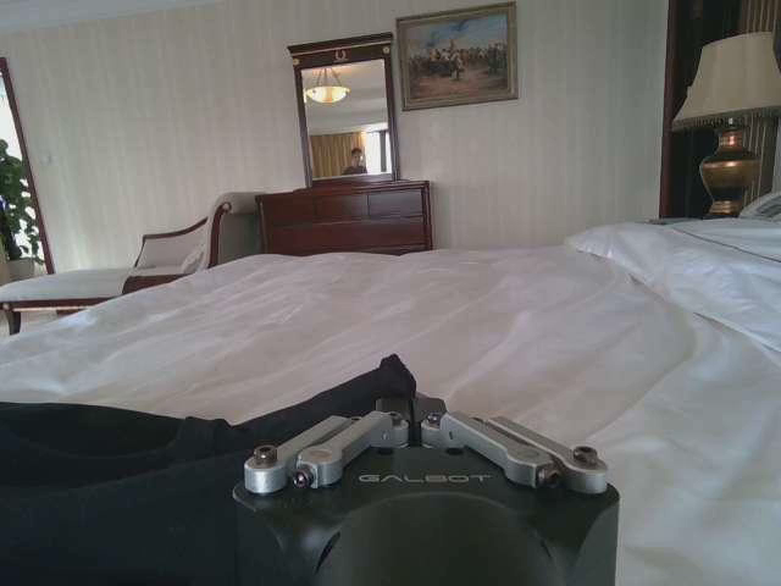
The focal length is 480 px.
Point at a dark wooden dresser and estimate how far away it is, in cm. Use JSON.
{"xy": [383, 216], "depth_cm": 312.9}
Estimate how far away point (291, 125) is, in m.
3.557
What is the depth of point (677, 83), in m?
3.027
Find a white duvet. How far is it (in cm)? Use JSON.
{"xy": [546, 338], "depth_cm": 61.6}
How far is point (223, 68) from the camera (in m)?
3.535
